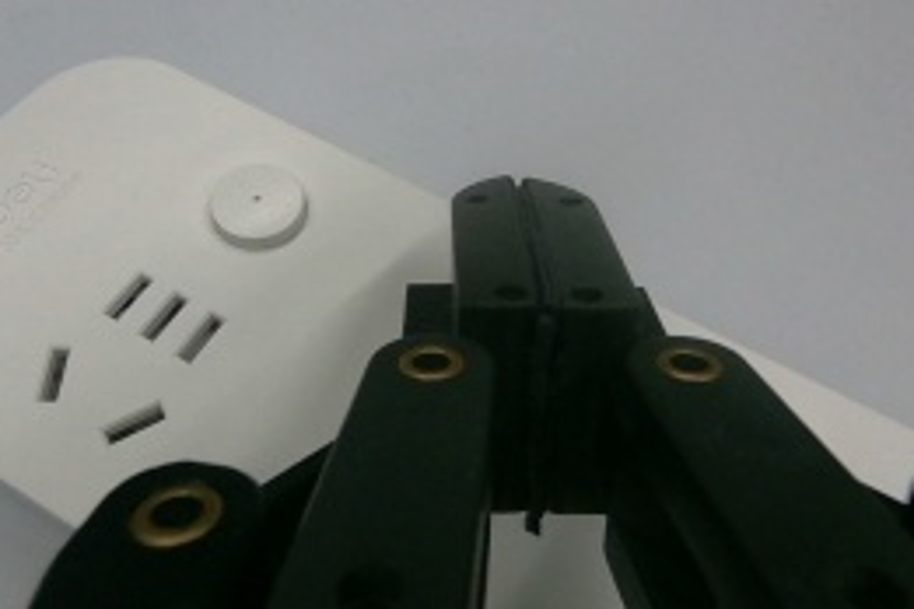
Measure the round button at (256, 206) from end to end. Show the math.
Physical size: about 1.4 cm
Opposite edges: (211, 206), (306, 206)
Apparent size = 306 - 211 = 95 px
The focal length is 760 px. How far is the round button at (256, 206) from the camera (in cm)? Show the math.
Depth = focal length * physical size / apparent size = 760 * 1.4 / 95 = 11.2 cm
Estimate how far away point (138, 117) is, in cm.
12.4
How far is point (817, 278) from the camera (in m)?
0.157
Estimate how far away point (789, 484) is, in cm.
6.1
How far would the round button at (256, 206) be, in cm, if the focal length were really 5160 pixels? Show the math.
Depth = focal length * physical size / apparent size = 5160 * 1.4 / 95 = 76.0 cm
